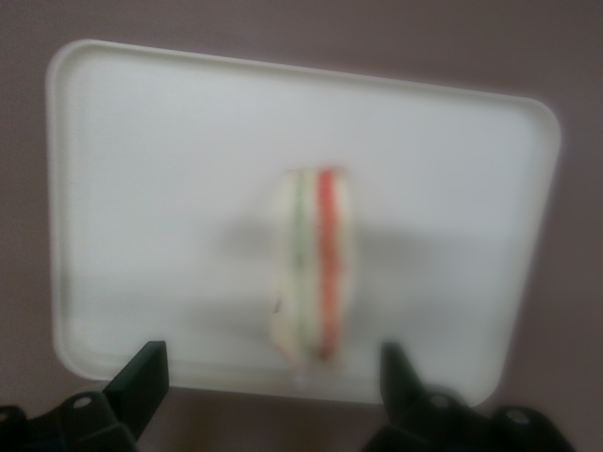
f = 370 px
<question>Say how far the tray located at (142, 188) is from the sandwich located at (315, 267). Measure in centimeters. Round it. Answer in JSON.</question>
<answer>{"answer_cm": 15}</answer>
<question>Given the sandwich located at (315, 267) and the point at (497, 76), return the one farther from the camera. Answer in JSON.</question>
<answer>{"answer": "point at (497, 76)"}</answer>
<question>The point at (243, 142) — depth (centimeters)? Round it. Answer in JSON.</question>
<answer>{"answer_cm": 28}</answer>
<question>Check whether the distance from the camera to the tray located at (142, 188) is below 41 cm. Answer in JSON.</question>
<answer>{"answer": true}</answer>
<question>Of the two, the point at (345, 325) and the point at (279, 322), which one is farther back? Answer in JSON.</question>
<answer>{"answer": "point at (345, 325)"}</answer>
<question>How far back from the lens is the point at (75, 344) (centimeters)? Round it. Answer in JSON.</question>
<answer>{"answer_cm": 31}</answer>
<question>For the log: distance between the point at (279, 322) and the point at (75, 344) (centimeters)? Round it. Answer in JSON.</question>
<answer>{"answer_cm": 20}</answer>
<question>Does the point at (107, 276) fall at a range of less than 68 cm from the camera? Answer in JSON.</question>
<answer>{"answer": true}</answer>
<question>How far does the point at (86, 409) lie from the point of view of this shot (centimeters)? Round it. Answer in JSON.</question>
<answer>{"answer_cm": 10}</answer>
